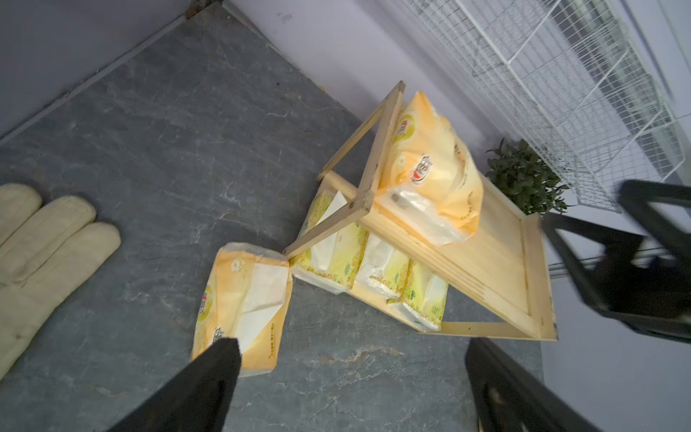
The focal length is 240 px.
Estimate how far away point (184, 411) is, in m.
0.067
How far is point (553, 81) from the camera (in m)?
0.423
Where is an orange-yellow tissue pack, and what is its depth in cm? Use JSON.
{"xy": [430, 185], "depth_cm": 21.6}
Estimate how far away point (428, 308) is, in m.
0.423
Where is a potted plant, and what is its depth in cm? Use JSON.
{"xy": [522, 176], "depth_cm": 49.2}
